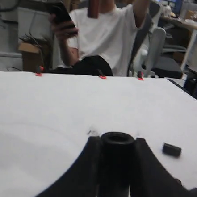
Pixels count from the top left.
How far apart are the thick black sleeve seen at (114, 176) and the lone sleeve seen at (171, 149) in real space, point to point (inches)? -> 13.2
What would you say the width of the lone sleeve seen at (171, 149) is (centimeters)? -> 2.1
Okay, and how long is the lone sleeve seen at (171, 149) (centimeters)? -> 3.7
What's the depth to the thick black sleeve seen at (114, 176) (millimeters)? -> 105
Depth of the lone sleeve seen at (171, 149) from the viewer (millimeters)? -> 417
